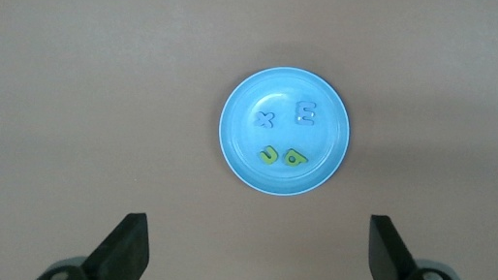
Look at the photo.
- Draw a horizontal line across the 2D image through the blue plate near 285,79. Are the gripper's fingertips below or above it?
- Below
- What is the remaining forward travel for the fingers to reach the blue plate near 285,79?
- About 42.9 cm
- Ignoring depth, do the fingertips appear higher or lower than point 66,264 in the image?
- Higher
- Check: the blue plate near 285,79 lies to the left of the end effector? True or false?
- False
